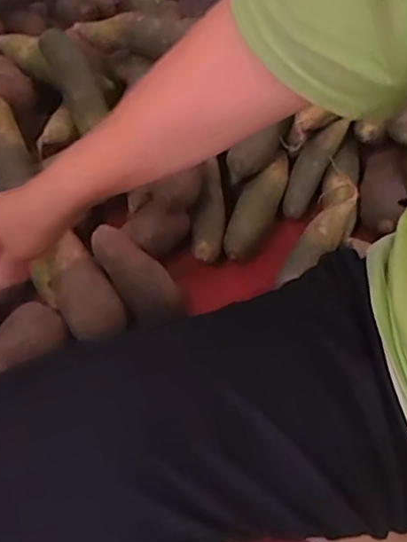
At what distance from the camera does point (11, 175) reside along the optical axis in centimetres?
71.6

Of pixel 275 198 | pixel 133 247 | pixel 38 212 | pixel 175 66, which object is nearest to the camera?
pixel 175 66

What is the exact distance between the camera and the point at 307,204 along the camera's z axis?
83.0cm

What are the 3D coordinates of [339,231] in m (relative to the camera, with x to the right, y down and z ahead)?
(0.193, -0.054, 0.768)

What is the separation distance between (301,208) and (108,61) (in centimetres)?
38.0

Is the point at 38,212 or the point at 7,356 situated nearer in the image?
the point at 38,212

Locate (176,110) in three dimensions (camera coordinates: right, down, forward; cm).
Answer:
(-1.8, -10.8, 37.8)

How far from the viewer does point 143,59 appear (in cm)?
80.0

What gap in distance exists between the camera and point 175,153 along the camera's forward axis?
40.1 centimetres

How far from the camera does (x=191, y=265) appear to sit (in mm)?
778

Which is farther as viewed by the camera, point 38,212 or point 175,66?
point 38,212

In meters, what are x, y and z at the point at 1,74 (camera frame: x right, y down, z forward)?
(-0.282, -0.271, 0.772)

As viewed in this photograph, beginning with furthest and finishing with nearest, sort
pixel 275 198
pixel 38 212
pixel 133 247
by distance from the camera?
1. pixel 275 198
2. pixel 133 247
3. pixel 38 212

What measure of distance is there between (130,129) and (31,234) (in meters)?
0.115

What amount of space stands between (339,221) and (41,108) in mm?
499

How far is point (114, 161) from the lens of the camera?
1.293 ft

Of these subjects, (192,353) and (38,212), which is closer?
(192,353)

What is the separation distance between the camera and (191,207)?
2.490 ft

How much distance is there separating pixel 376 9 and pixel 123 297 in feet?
1.737

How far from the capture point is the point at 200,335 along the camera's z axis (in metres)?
0.315

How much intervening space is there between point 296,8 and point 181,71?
0.354ft

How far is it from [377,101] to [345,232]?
1.541 ft

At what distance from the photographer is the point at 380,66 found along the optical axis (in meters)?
0.276
